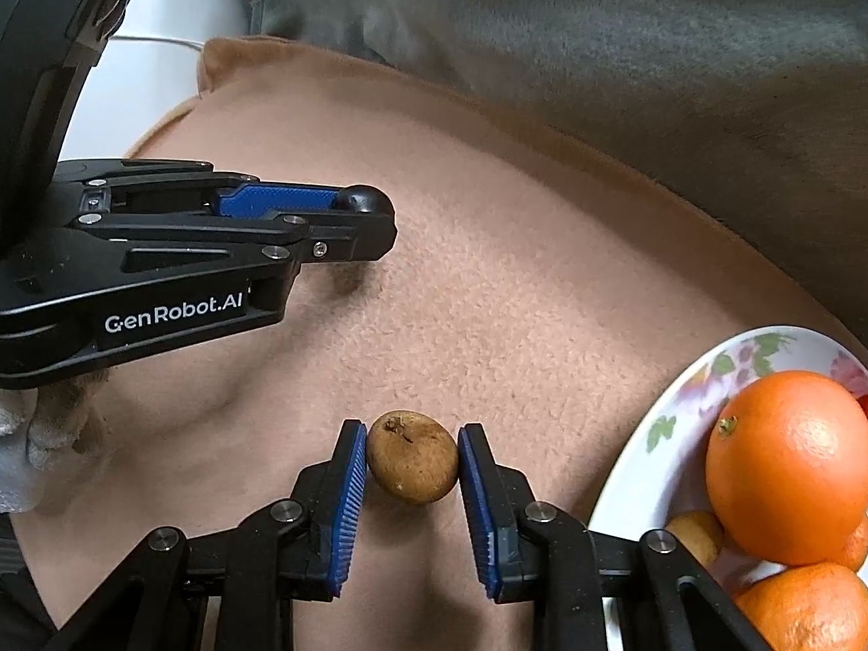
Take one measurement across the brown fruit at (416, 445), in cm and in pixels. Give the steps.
Actual size ~ 2.5 cm
Edge pixels: (396, 497), (428, 417)
Size in pixels = sqrt((428 - 396)**2 + (497 - 417)**2) = 86 px
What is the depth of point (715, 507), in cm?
9.8
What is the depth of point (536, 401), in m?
0.153
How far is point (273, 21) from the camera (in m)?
0.248
